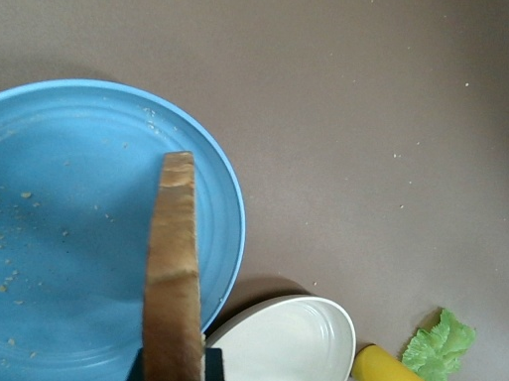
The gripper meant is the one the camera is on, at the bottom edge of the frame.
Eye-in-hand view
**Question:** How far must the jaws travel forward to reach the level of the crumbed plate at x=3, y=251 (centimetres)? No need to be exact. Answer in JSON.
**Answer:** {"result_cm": 5}

